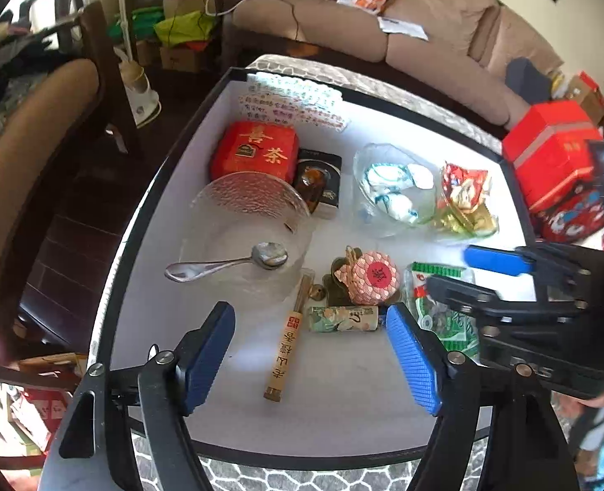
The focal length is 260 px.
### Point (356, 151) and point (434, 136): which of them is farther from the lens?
Point (356, 151) is the farther one.

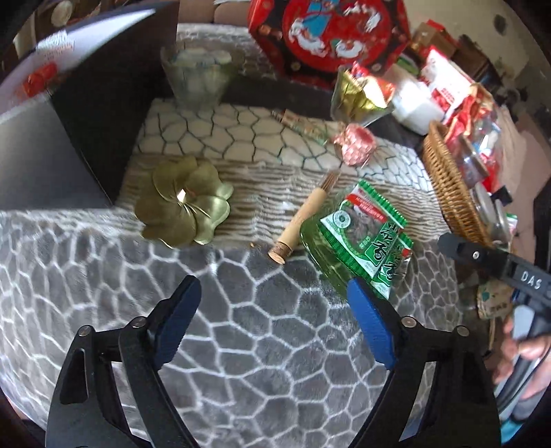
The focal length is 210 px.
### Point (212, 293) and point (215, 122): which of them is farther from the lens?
Point (215, 122) is the farther one.

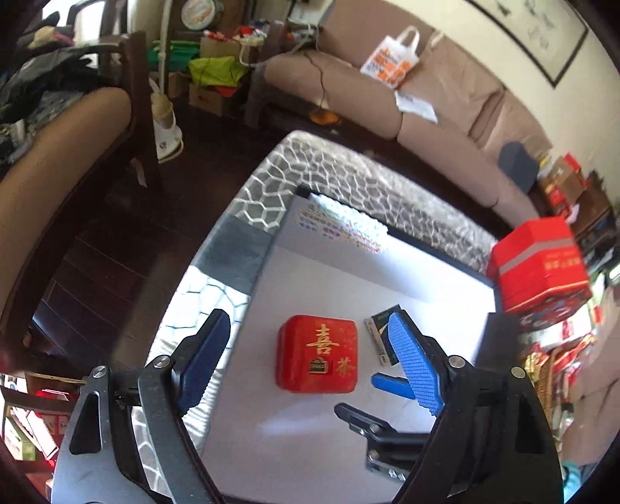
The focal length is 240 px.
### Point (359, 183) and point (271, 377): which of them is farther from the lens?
Point (359, 183) is the farther one.

